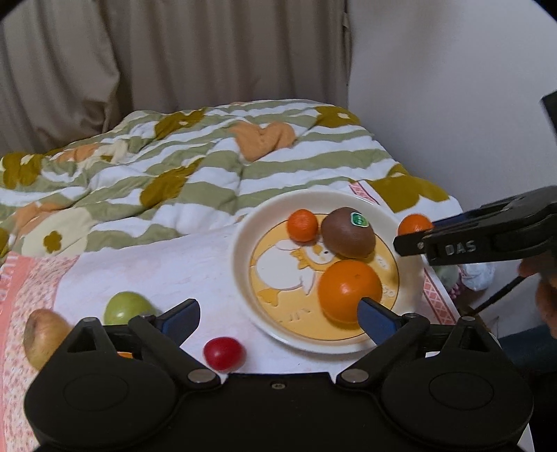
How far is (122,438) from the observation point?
0.111 feet

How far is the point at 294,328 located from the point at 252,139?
2.209ft

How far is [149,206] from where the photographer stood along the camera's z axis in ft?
2.048

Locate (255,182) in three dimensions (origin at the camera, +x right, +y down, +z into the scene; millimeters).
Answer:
(-63, -166, 698)

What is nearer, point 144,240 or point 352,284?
point 352,284

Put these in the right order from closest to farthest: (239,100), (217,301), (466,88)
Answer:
(217,301) < (466,88) < (239,100)

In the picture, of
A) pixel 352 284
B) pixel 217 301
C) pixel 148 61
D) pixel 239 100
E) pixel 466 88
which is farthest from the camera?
pixel 239 100

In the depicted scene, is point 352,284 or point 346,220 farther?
point 346,220

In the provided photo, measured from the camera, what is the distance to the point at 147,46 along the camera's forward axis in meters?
0.810

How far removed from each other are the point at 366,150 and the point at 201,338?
0.736 m

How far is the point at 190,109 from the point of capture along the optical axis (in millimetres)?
1168

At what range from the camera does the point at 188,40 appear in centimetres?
87.7

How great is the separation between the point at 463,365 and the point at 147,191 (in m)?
0.737

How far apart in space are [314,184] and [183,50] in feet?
3.160

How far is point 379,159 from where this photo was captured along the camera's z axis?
72.3cm

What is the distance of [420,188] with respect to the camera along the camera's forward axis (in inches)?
19.47

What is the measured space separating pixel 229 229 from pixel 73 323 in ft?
0.785

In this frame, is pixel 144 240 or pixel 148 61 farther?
pixel 148 61

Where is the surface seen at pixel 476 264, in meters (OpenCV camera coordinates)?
(0.564, 0.061, 0.587)

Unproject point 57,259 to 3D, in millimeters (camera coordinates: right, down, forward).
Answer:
(-369, 28, 318)

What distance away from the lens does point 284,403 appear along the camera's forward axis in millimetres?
53

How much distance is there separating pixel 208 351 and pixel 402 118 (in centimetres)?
100.4

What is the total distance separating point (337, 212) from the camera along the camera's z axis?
0.895 feet
